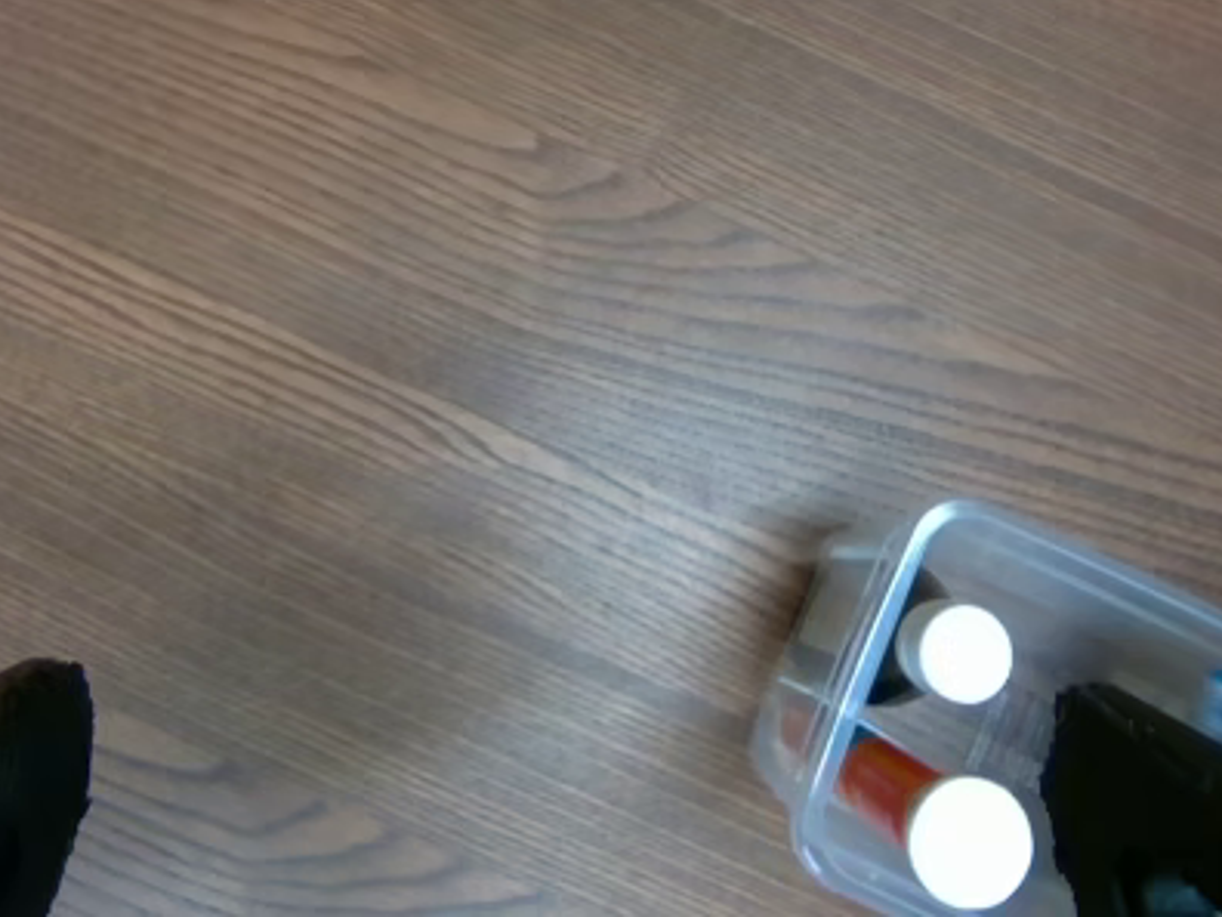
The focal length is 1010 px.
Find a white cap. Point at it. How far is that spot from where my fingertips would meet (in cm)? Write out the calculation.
Where the fingertips would meet: at (555, 719), depth ≈ 9.5 cm
White cap: at (970, 838), depth ≈ 27.4 cm
Ahead = object depth - fingertip depth = 27.4 - 9.5 = 17.9 cm
Right of the fingertips ≈ 11.2 cm
Down from the fingertips ≈ 9.7 cm
Distance = √(ahead² + right² + down²) = √(17.9² + 11.2² + 9.7²) = 23.2 cm
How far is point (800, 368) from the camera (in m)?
0.434
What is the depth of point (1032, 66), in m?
0.467
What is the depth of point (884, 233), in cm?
44.7
